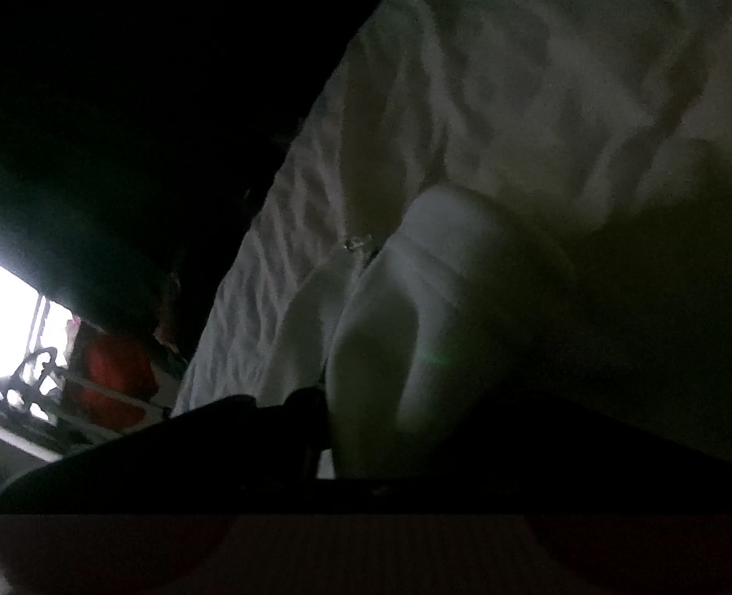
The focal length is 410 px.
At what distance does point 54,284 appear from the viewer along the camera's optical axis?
1176mm

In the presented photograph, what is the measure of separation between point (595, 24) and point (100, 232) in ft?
4.938

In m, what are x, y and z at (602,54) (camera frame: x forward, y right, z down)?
(0.176, 0.139, -0.143)

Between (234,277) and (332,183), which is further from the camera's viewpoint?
(234,277)

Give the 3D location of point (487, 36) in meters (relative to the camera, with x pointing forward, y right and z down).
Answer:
(0.285, 0.103, -0.225)

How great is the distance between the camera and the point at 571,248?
16.4 centimetres

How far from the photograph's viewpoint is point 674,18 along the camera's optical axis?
13.4 centimetres

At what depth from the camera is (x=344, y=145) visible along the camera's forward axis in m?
0.404

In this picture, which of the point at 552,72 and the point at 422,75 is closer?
the point at 552,72

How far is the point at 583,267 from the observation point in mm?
157

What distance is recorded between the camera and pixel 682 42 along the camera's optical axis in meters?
0.129

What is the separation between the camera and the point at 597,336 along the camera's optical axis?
14.1 centimetres

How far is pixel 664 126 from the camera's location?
136 mm

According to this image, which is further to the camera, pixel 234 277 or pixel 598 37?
pixel 234 277

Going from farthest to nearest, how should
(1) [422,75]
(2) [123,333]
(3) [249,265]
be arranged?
(2) [123,333] > (3) [249,265] > (1) [422,75]

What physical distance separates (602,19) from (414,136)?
182 millimetres

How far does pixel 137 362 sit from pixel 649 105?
4.721ft

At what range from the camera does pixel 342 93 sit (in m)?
0.477

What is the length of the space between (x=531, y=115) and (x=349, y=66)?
0.388 meters

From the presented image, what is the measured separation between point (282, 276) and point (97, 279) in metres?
1.221

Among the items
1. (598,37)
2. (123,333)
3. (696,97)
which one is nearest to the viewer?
(696,97)

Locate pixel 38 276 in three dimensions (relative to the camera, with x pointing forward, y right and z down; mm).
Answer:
(1143, -1230, -63)

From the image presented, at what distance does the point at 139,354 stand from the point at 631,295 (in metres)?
1.408
